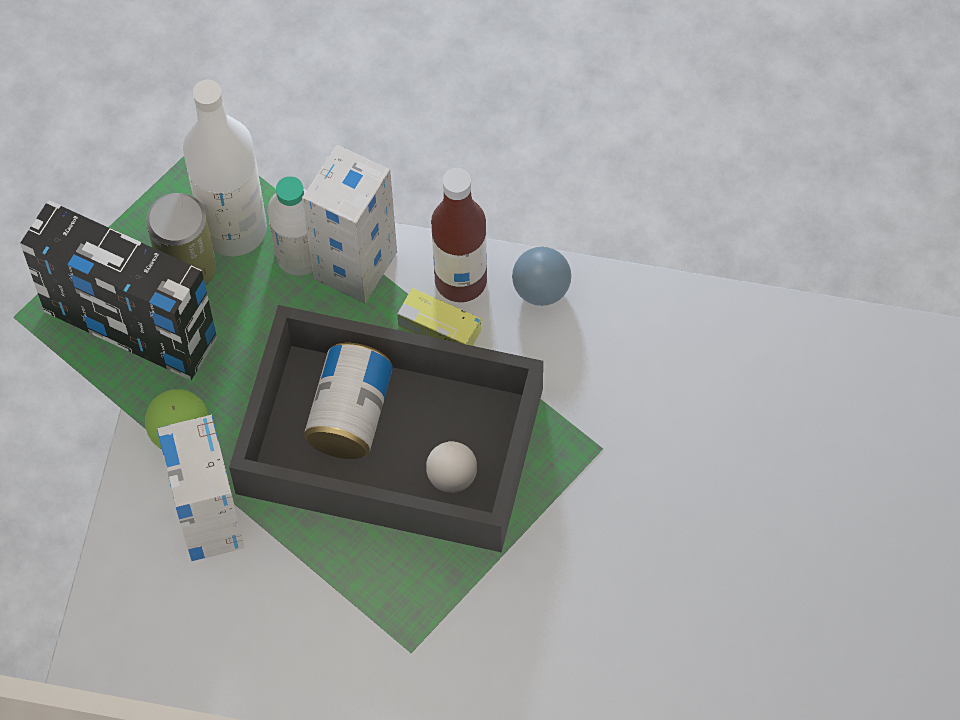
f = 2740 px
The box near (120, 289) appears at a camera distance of 2.93 meters.
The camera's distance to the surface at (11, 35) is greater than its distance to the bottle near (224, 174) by 1.26 meters.
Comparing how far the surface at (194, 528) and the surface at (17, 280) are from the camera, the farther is the surface at (17, 280).
